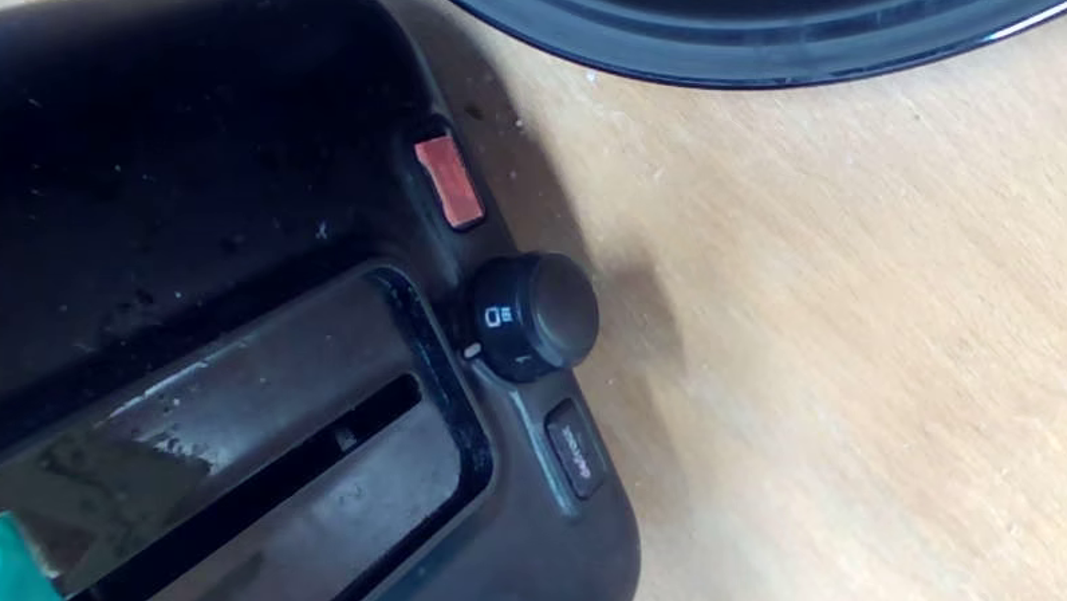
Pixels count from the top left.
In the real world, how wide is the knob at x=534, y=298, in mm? I'd put it at 36 millimetres.
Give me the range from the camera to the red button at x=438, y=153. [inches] It's about 11.1 inches away.
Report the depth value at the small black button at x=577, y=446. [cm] The small black button at x=577, y=446 sits about 30.9 centimetres away.
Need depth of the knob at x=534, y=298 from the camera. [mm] The knob at x=534, y=298 sits about 276 millimetres away.
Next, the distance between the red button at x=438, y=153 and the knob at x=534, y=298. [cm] Roughly 5.0 centimetres.
